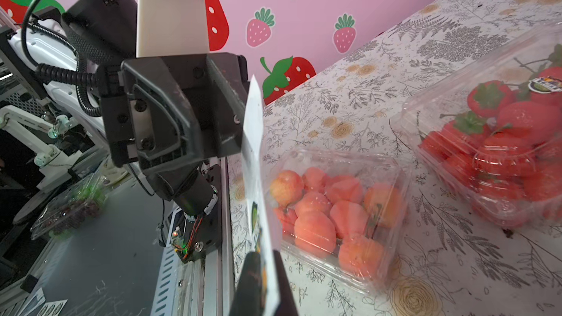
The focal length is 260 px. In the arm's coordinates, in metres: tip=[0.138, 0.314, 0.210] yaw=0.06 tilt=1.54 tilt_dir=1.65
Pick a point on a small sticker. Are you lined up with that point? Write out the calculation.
Small sticker: at (548, 84)
Where the gripper would land if lowered vertically: below the image
Error right in the image: about 0.226 m
Error up in the image: about 0.151 m
Image right, in the arm's axes = (cos(yaw), sin(yaw)) = (cos(0.06), sin(0.06)) = (0.998, 0.060)
Image up, in the arm's axes = (-sin(yaw), cos(yaw)) = (-0.060, 0.998)
Move = error right * image right + error up * image up = 0.226 * (0.998, 0.060) + 0.151 * (-0.060, 0.998) = (0.216, 0.164) m
Goal = tip + move = (0.138, 0.314) + (0.216, 0.164) = (0.354, 0.478) m
Distance to move = sqrt(0.216^2 + 0.164^2) = 0.271 m
Lined up (within 0.02 m)? 0.271 >= 0.02, so no
